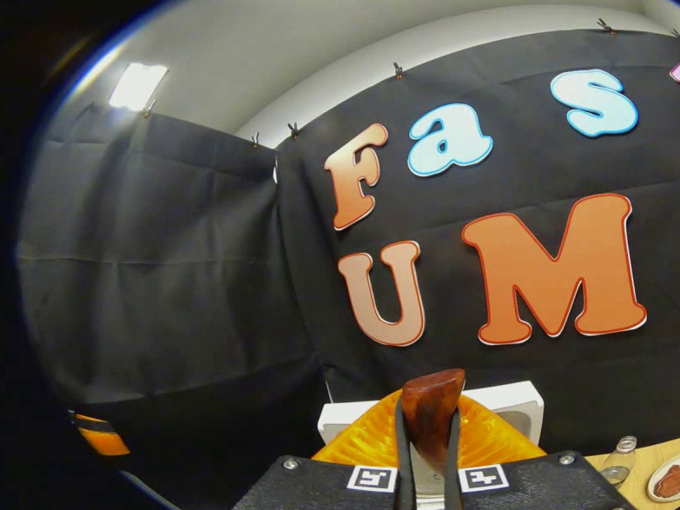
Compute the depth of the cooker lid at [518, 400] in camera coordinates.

The distance from the camera to the cooker lid at [518, 400] is 17.7 cm.

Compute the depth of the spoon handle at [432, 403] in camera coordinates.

The distance from the camera to the spoon handle at [432, 403] is 9.6 cm.

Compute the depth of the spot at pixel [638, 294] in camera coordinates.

The distance from the camera to the spot at pixel [638, 294] is 26.8 cm.

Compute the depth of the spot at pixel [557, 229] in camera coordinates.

The distance from the camera to the spot at pixel [557, 229] is 39.7 cm.

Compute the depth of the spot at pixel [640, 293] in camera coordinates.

The distance from the camera to the spot at pixel [640, 293] is 26.5 cm.

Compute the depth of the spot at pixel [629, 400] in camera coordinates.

The distance from the camera to the spot at pixel [629, 400] is 23.7 cm.

